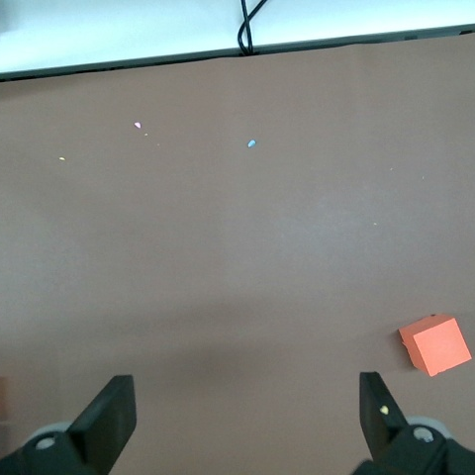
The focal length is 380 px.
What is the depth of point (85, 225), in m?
0.573
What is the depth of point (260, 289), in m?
0.568
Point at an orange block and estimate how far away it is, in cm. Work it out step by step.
Position in the image: (434, 343)
Endpoints: (423, 318), (446, 370)
Size in the image = sqrt((446 - 423)^2 + (370 - 318)^2) = 57 px
Real size ≈ 7.5 cm
Distance from the camera = focal length * real size / size in the image = 380 * 7.5 / 57 = 50.0 cm
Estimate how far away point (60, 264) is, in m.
0.569
